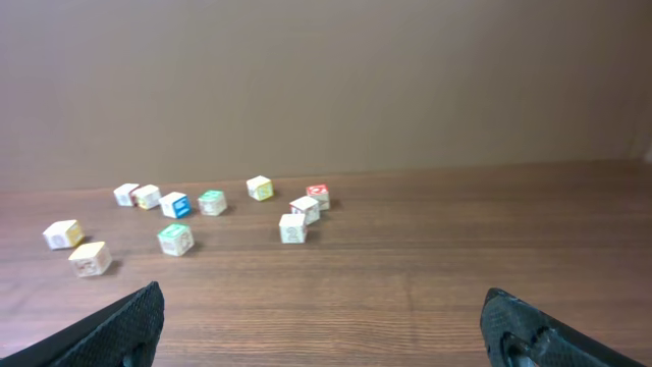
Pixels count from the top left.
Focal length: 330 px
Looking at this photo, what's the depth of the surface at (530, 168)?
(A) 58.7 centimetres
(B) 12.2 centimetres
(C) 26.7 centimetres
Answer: (A)
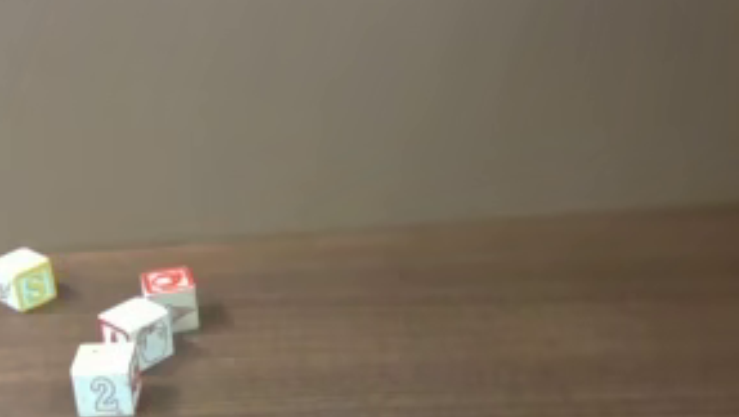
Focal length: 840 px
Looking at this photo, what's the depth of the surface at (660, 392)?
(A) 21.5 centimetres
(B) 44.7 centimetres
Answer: (B)
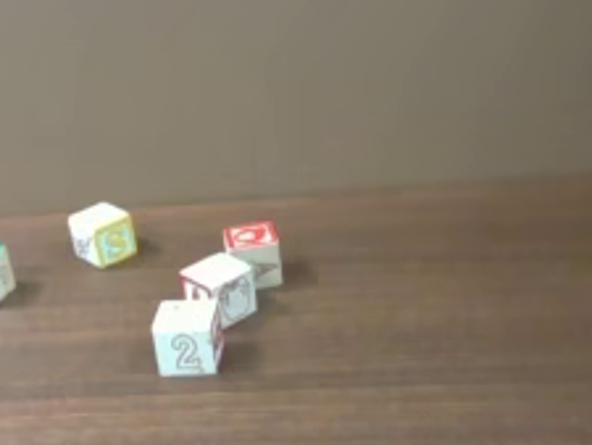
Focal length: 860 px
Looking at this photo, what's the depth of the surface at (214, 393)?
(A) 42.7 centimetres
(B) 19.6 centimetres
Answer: (A)
